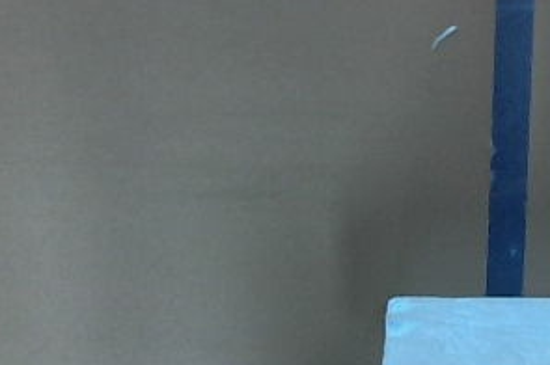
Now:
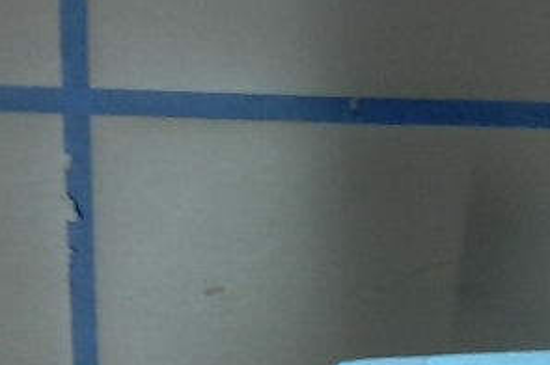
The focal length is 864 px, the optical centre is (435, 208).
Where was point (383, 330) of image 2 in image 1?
out of view
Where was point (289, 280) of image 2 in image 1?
out of view
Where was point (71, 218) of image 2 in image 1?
out of view
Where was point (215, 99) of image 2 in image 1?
out of view
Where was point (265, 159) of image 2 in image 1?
out of view
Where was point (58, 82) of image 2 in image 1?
out of view
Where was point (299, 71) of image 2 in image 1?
out of view
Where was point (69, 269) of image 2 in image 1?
out of view
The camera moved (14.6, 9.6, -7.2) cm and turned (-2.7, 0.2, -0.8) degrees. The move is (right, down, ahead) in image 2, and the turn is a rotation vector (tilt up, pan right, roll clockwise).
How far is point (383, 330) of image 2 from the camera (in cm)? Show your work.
Same point in image 1: out of view, so can't triangulate
Depth by eye ≈ 33.6 cm
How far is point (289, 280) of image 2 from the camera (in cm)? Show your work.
Same point in image 1: out of view, so can't triangulate
Depth by eye ≈ 33.1 cm
